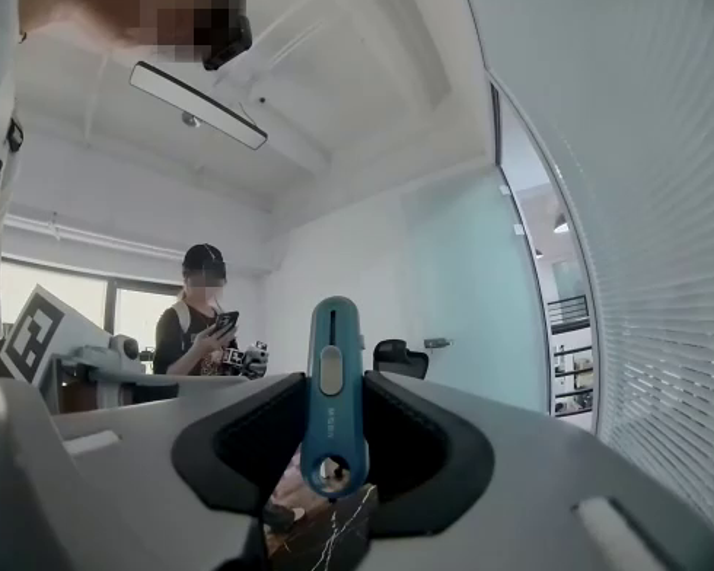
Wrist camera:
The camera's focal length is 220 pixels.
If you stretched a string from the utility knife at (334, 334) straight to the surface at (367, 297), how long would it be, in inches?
78.6
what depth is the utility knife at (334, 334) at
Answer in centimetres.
11.6
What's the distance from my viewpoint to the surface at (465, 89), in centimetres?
133.4
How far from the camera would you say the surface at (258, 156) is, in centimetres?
237.7
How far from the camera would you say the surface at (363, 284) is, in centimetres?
214.2
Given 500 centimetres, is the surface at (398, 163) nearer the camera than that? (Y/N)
Y.
